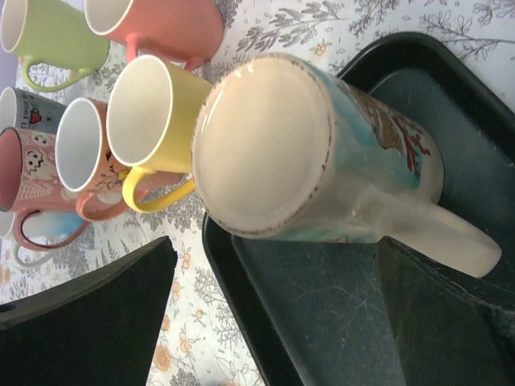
Rotate the picture 90 degrees clockwise: which edge, top or bottom, is the pink mug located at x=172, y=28 now closer to?
(1) bottom
(2) top
(2)
Suppose a robot must pull the pink mug, not push it, so it lines up with the image centre. Which side of the pink mug should the gripper hold, left or right?
(1) right
(2) left
(1)
